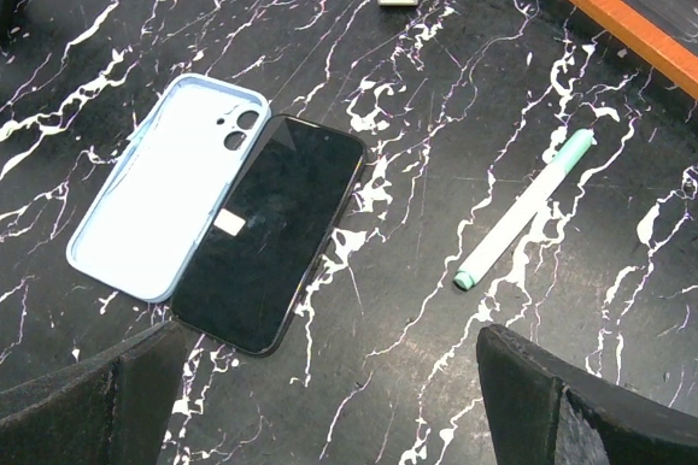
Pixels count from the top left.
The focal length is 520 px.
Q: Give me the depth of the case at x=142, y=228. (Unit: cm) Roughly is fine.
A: About 33 centimetres
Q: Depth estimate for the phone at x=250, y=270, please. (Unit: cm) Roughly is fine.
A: About 31 centimetres
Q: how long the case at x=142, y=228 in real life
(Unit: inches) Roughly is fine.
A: About 6 inches
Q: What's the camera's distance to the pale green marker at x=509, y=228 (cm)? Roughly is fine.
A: About 30 centimetres
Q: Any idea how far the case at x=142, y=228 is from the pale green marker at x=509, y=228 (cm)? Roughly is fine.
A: About 22 centimetres
